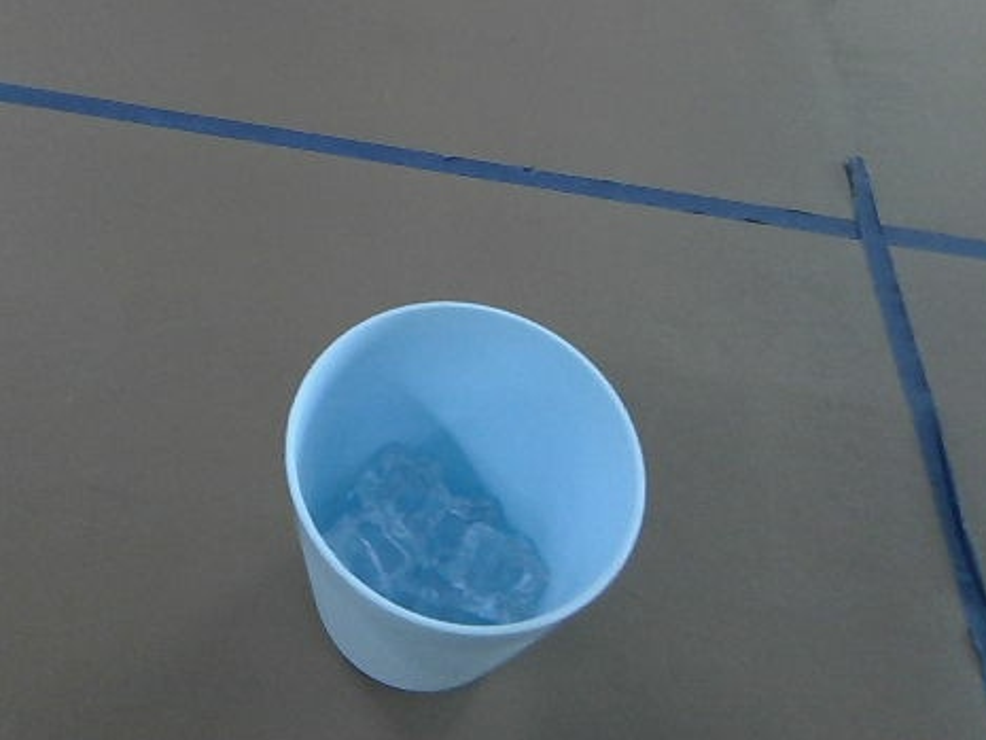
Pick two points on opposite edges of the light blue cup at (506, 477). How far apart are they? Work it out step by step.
Actual span ~ 7.7 cm
Endpoints: (298, 528), (640, 446)
Span in pixels = sqrt((640 - 298)**2 + (528 - 446)**2) = 352 px
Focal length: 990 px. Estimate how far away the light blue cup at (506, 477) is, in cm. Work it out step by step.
Depth = focal length * actual span / span in pixels = 990 * 7.7 / 352 = 21.7 cm
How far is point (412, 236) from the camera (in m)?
0.360
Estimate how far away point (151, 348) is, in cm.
31.9
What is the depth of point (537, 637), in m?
0.198
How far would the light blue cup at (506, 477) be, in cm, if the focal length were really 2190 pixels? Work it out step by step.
Depth = focal length * actual span / span in pixels = 2190 * 7.7 / 352 = 47.9 cm
